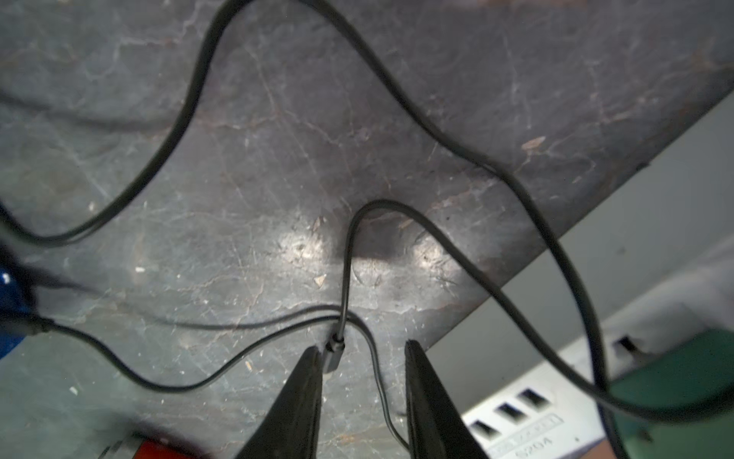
The vector from the point at (98,378) to the white USB hub at (528,421) has a length of 21 centimetres.
Measured from the camera, the point at (101,321) sits behind the point at (459,112) by 4 centimetres.
From where the picture was taken, the white USB hub at (528,421) is about 9 centimetres away.
Of the point at (650,145) and the point at (98,378), the more distant from the viewpoint is the point at (98,378).
The point at (313,152) sits 9 centimetres from the camera.
